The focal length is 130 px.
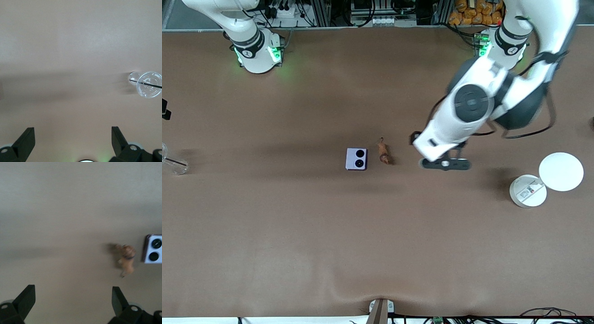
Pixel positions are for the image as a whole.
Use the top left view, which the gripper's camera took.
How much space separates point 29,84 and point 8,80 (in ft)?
0.335

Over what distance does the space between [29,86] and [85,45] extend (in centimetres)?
32.2

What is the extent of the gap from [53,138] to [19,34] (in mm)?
522

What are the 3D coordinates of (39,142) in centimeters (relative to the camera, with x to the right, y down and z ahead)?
(-21.4, 31.9, 67.2)

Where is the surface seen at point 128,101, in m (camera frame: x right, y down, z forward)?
(0.227, 0.096, 0.621)

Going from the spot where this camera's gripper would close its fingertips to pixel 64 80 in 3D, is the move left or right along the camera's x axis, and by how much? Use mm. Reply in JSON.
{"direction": "left", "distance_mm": 65}

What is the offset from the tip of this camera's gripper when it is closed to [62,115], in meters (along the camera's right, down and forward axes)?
(-0.080, 0.108, 0.476)

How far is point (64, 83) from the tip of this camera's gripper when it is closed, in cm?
45.1

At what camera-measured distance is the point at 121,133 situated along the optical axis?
0.127m

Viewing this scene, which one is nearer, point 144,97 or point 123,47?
point 123,47

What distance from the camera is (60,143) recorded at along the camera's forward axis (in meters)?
0.672

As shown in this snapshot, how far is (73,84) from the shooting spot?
607mm

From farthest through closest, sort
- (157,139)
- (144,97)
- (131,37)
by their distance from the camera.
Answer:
(157,139), (144,97), (131,37)

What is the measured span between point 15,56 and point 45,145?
47.0cm

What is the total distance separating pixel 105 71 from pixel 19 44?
40.0cm

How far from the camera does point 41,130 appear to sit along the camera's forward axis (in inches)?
25.88

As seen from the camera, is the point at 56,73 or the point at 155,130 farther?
the point at 155,130

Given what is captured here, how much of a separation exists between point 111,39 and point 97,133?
18.11 inches

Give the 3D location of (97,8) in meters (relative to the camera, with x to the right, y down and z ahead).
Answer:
(0.070, -0.301, 0.540)

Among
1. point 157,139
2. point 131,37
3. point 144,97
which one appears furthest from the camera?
point 157,139

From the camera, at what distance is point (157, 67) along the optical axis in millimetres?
588

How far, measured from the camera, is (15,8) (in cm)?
54.3

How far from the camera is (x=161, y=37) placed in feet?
1.840

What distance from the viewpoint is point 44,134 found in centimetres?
66.3

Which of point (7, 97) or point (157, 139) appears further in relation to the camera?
point (157, 139)

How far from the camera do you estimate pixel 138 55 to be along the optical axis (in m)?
0.577

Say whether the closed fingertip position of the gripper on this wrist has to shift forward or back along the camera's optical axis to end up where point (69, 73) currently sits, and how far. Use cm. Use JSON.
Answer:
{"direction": "forward", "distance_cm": 43.4}
